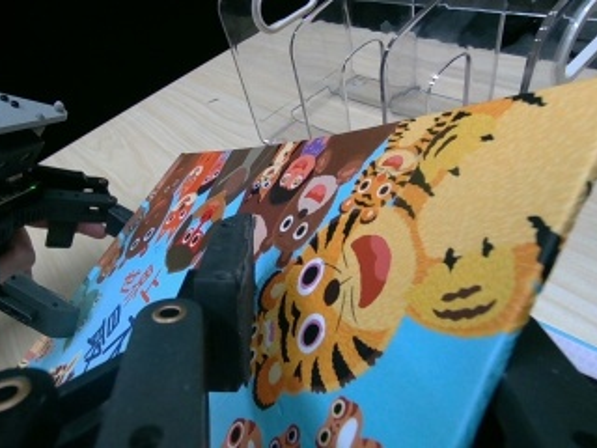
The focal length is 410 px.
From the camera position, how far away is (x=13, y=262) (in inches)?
10.04

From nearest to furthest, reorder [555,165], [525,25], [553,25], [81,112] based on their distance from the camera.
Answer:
[555,165]
[553,25]
[525,25]
[81,112]

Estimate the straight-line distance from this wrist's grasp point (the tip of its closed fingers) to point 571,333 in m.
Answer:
0.19

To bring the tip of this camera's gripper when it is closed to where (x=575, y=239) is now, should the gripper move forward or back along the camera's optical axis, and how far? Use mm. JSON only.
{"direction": "forward", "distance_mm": 149}

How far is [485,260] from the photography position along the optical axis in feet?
0.22

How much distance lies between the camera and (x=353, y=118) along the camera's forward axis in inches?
15.96

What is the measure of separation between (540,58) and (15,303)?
0.934 ft

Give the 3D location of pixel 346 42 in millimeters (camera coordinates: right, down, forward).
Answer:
(38, -147, 329)

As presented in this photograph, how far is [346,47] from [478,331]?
0.31 meters

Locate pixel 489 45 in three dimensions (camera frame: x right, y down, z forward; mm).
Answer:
(146, -137, 318)

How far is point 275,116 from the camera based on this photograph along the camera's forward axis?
39.8 centimetres

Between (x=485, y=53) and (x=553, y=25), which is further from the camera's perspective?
(x=485, y=53)

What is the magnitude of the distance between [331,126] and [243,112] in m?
0.16

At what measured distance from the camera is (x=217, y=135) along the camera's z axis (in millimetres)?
449

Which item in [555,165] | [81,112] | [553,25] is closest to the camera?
[555,165]

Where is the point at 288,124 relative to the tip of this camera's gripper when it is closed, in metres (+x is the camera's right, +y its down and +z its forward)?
(-0.013, -0.107, 0.297)

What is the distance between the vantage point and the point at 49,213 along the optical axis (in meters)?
0.27

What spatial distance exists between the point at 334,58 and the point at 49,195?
237 mm

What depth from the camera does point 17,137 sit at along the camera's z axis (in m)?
0.24

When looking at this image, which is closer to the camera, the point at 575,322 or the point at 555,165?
the point at 555,165

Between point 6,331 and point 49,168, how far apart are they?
142 mm

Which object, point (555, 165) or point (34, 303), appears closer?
point (555, 165)

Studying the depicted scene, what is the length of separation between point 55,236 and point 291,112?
0.782 ft

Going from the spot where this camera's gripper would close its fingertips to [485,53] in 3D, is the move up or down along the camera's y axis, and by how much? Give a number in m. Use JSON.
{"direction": "up", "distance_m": 0.133}

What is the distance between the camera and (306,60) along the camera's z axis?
0.31 m

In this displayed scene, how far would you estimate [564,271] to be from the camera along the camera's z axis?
0.816 ft

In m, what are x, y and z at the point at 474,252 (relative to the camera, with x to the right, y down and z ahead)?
(0.029, 0.005, 0.069)
